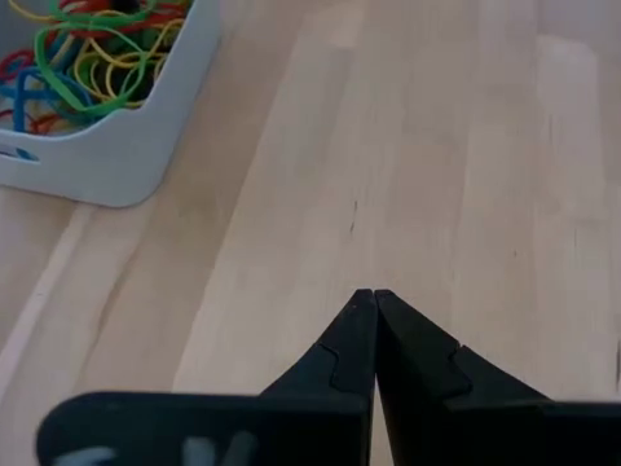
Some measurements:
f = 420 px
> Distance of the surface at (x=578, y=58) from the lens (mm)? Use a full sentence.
The camera's distance to the surface at (x=578, y=58) comes out to 323 millimeters.
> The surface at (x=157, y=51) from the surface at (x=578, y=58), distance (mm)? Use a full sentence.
The surface at (x=157, y=51) and the surface at (x=578, y=58) sit about 315 millimeters from each other.
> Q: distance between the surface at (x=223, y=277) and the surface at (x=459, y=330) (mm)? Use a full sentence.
Measured in 3D, the distance from the surface at (x=223, y=277) to the surface at (x=459, y=330) is 139 millimeters.
